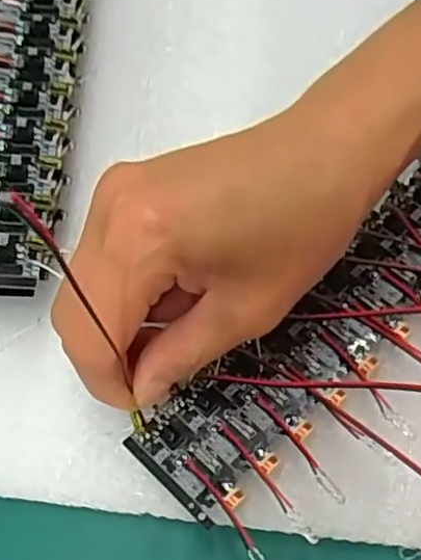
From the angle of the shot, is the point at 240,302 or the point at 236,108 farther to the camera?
the point at 236,108

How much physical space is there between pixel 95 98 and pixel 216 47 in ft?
0.180

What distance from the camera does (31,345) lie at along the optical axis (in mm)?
234

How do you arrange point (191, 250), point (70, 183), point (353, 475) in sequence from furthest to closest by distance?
point (70, 183) → point (353, 475) → point (191, 250)

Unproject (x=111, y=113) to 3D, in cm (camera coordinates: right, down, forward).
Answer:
(-3.9, -6.3, 28.0)

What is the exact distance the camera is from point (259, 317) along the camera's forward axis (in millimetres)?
188

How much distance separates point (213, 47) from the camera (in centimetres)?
29.4

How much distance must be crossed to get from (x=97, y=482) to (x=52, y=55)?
157 millimetres

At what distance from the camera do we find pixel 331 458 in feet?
0.671

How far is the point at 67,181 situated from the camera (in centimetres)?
26.1

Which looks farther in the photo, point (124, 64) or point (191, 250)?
point (124, 64)

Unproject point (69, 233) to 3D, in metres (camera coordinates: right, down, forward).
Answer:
(-0.052, -0.016, 0.253)

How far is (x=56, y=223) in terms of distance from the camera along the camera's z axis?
0.253 m

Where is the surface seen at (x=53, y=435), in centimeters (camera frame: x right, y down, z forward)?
(-5.3, 5.3, 21.7)

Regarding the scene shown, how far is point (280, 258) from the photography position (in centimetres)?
18.2

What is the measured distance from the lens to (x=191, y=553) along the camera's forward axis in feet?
0.665

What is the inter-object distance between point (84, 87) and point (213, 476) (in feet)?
0.543

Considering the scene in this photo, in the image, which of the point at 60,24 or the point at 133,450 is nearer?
the point at 133,450

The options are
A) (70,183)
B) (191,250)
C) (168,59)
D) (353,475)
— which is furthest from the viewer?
(168,59)

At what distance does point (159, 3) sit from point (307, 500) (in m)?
0.222

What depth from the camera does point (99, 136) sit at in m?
0.276

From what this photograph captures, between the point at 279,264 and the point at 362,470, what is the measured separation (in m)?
0.073

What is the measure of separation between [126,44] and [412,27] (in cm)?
13.6
